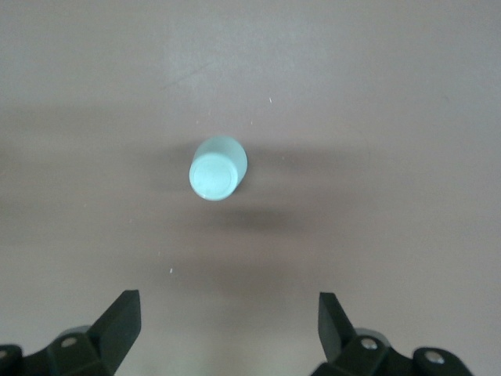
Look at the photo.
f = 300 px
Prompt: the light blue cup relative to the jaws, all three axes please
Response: 2.6 cm left, 6.0 cm up, 18.8 cm forward.

